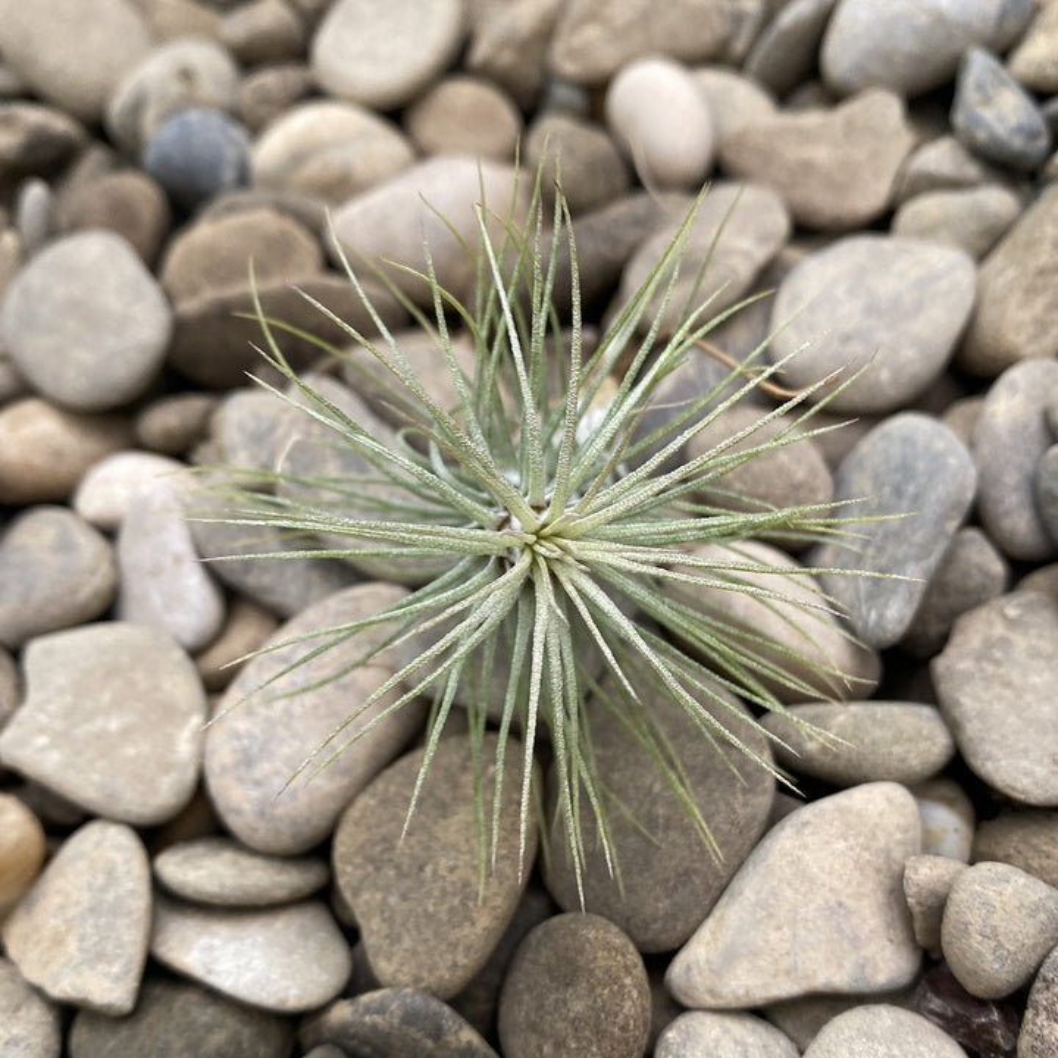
<question>How far away does the dark gray stone at (908, 523) sit from the point where this was shot?
A. 22.7 cm
B. 43.2 cm
C. 82.0 cm</question>
<answer>A</answer>
<question>Can the hand, opened 2 cm, get around the gray pebble at (300, 731)?
A. Yes
B. No</question>
<answer>B</answer>
<question>With the gripper opened to 6 cm, will the flat stone at (664, 820) fit between the fingers?
A. No
B. Yes</question>
<answer>B</answer>
<question>how long the dark gray stone at (908, 523) in real life
A. 6.7 cm
B. 3.6 cm</question>
<answer>B</answer>
<question>Compute the norm of the vector from the small pebble at (256, 952) to the tillandsia plant at (547, 522).
A. 8.0 cm
B. 4.4 cm</question>
<answer>A</answer>
<question>What's the grasp width for the tillandsia plant at (547, 522)?
A. 16.7 cm
B. 9.8 cm</question>
<answer>B</answer>
